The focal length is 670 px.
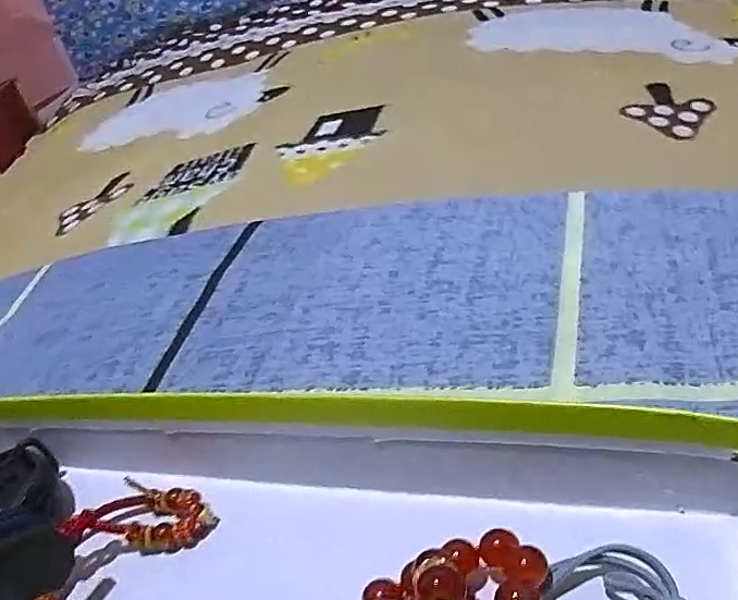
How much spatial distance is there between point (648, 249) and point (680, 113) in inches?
13.35

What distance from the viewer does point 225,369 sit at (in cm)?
24.6

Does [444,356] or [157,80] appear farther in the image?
[157,80]

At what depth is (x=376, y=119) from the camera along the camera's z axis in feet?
2.060

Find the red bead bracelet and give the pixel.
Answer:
(455, 568)

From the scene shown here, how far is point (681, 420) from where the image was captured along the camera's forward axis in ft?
0.441

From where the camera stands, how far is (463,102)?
2.012ft

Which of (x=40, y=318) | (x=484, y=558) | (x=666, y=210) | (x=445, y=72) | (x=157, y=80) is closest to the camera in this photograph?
(x=484, y=558)

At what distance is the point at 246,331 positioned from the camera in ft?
0.858

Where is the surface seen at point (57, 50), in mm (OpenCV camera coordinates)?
(-702, -594, 1330)

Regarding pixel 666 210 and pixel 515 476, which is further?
pixel 666 210

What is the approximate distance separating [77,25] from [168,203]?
1.023 meters

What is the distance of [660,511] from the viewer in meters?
0.147

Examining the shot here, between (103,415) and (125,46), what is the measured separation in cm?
135.4

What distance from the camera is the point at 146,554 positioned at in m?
0.184

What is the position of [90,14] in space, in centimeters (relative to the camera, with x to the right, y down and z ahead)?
(-61.0, -65.2, 129.2)

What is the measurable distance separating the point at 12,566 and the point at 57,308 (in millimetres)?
217

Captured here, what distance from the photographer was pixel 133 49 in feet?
4.376
